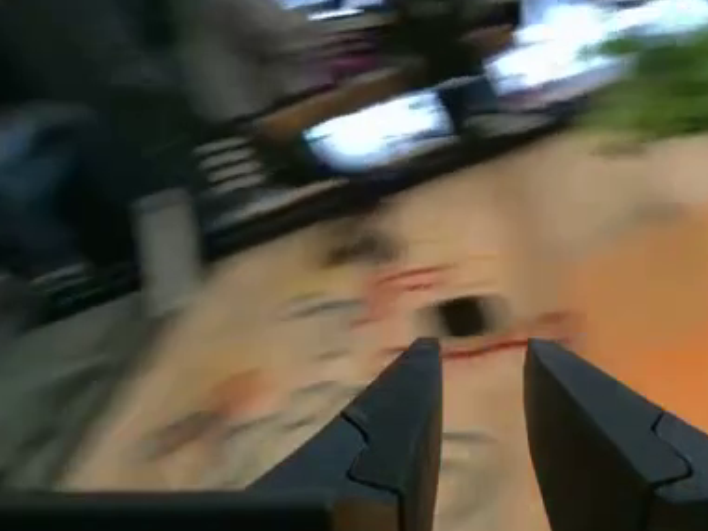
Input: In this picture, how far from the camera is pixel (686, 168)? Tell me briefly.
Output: Pixel (686, 168) is at a depth of 38.0cm.
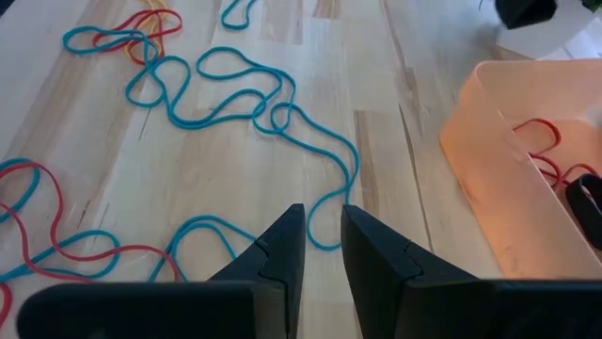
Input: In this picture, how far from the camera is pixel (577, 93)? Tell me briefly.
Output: Pixel (577, 93) is at a depth of 26.3cm.
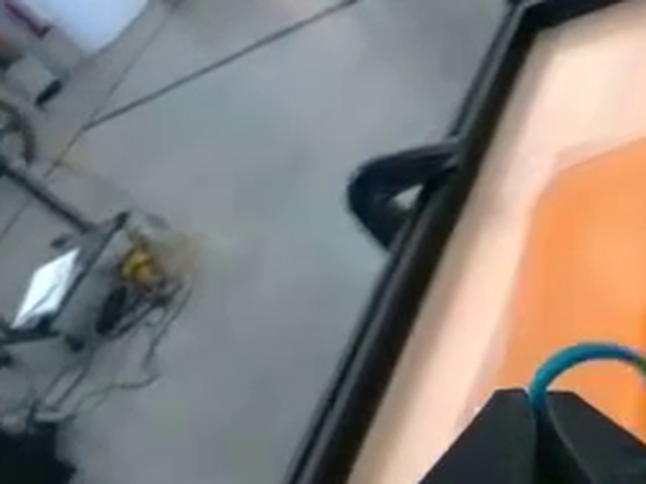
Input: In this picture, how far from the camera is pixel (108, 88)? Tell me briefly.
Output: Pixel (108, 88) is at a depth of 517.1cm.
